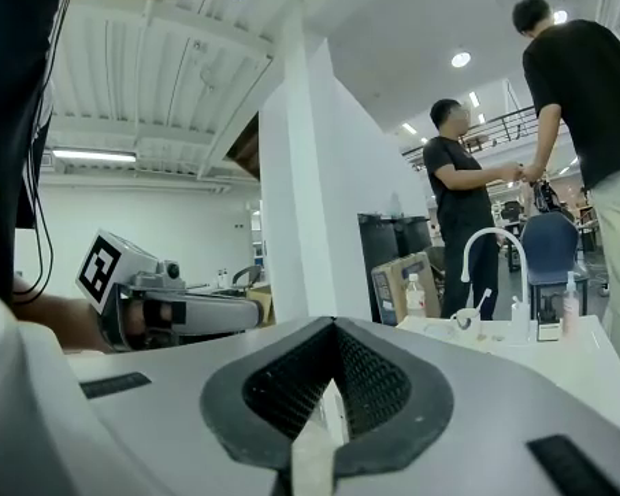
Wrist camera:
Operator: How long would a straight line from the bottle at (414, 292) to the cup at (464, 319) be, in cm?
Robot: Roughly 20 centimeters.
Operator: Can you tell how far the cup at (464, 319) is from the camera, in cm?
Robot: 54 centimeters, roughly.
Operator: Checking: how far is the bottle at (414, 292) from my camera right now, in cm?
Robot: Looks like 69 centimeters.
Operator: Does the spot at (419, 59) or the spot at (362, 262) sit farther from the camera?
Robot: Looks like the spot at (419, 59).
